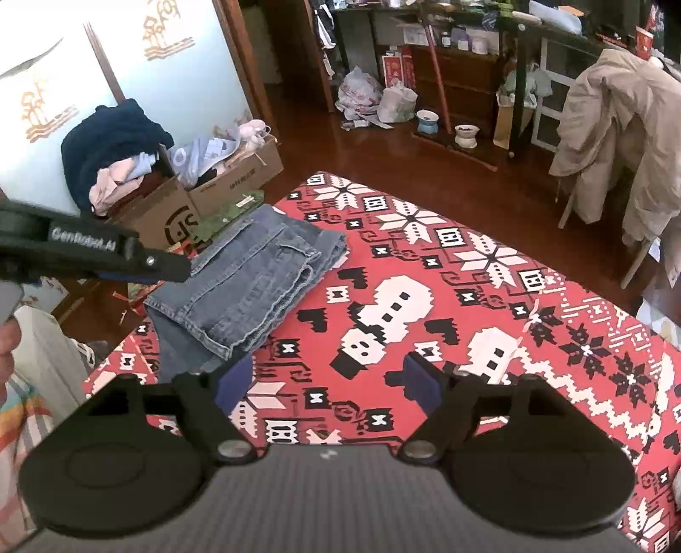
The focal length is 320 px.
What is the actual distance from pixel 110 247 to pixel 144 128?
49.92 inches

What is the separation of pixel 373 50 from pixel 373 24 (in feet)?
0.70

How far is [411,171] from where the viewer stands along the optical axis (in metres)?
1.40

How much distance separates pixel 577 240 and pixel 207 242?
152.8cm

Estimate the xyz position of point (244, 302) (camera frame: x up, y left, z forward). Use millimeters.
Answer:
(-27, 103, 373)

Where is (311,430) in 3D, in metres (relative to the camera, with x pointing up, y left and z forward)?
(-0.155, 0.019, 0.301)

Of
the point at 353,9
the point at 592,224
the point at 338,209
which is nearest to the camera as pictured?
the point at 338,209

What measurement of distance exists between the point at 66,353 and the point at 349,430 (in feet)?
2.71

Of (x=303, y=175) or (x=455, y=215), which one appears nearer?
(x=455, y=215)

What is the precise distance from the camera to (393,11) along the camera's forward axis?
1235 mm

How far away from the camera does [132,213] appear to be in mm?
1045

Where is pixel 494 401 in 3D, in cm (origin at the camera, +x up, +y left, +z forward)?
(-3.2, -4.4, 7.2)

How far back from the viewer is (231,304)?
373mm

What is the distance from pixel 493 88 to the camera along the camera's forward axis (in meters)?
1.20

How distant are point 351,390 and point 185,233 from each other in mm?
1208

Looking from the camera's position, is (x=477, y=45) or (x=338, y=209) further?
(x=477, y=45)

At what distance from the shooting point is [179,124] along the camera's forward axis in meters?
1.32

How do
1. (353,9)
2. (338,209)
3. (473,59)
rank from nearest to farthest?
(338,209)
(473,59)
(353,9)

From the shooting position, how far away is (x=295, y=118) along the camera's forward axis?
1998 mm

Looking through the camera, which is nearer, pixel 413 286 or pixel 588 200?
pixel 413 286

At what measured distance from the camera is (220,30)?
1.18m

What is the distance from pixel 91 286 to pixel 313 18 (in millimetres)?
1921

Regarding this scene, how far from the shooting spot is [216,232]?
1.28 m
